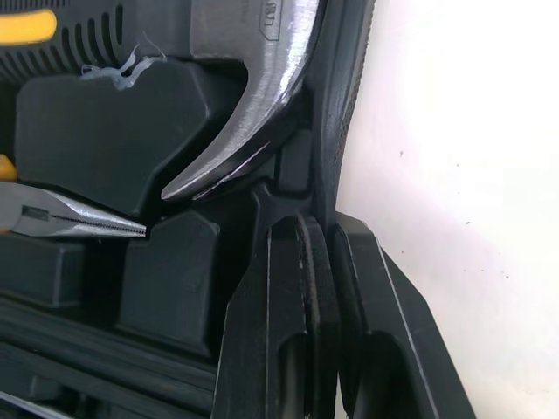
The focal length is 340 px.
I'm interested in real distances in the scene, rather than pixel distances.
**what is distance between point (156, 258) and point (468, 51)**
0.107 m

**Range to point (50, 65)?**
0.116 m

**What's the 3D distance point (542, 39) to point (50, 65)?**
0.150 m

**If you measured straight from point (258, 22) to point (515, 325) with a ruler, what would you get?**
0.104 m

**Please tell me the depth of point (156, 258) as seen from the camera.**
0.101 m

**In this picture, how far from the camera is point (542, 39)?**
0.090 m

**Given 0.2 m, is point (427, 208) nearer the camera than that? Write 1 for yes and 0 for no.**
1

